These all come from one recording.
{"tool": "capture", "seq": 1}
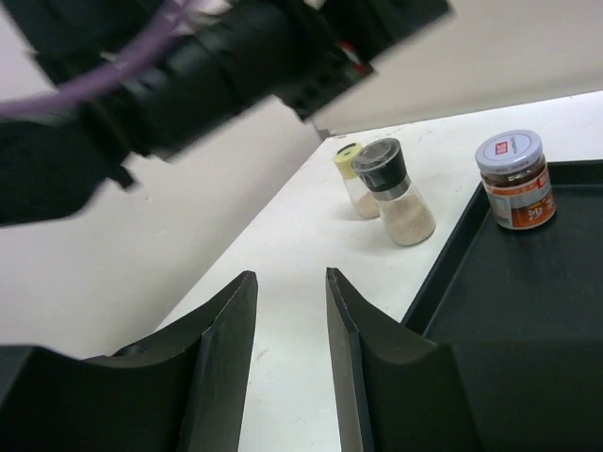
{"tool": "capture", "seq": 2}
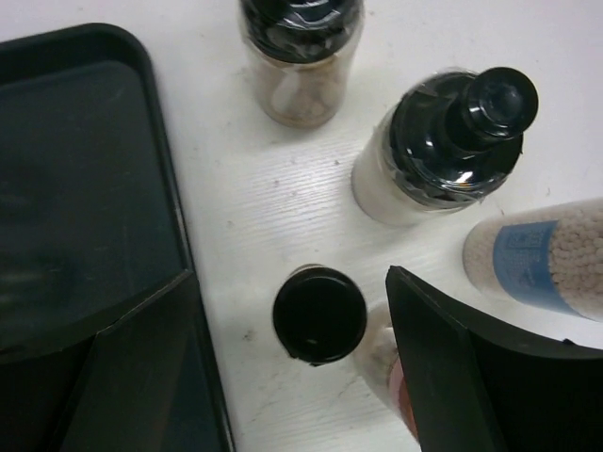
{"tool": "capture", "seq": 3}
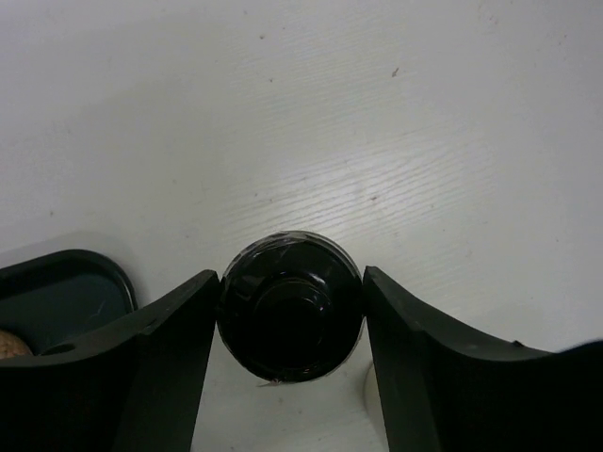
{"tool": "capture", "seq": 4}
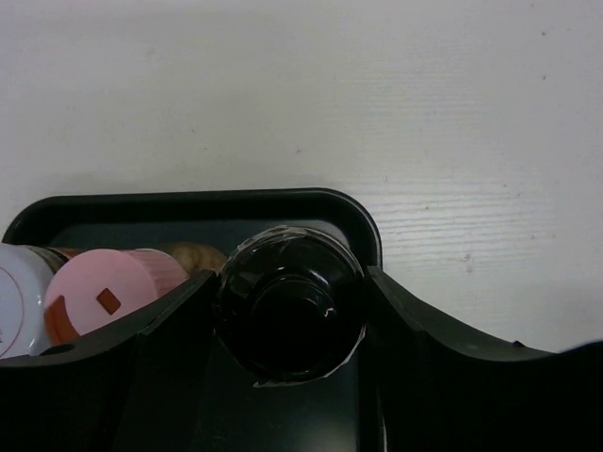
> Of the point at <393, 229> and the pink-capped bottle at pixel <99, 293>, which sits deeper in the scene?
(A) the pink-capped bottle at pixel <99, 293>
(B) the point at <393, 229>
B
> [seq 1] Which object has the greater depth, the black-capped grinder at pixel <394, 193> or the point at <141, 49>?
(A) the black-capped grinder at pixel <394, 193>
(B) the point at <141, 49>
A
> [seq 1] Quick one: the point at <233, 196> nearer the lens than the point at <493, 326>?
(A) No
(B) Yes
A
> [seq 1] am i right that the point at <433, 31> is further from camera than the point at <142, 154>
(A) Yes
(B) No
A
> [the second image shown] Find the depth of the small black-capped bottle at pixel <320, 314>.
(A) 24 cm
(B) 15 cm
B
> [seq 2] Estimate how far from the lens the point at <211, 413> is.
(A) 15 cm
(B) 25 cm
B
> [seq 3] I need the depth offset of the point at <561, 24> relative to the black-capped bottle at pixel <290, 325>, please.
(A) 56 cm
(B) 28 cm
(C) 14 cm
C
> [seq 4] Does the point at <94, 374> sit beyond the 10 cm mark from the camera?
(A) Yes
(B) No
B
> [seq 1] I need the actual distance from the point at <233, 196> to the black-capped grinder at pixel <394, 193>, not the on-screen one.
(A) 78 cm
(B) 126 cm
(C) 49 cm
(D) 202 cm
C
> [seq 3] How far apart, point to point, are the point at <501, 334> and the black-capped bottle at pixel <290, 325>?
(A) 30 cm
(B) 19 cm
B
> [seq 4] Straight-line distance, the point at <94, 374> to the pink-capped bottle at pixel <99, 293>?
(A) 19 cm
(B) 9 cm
B
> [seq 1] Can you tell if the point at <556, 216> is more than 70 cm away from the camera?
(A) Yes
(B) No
B
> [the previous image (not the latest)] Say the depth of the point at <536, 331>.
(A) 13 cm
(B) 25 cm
B
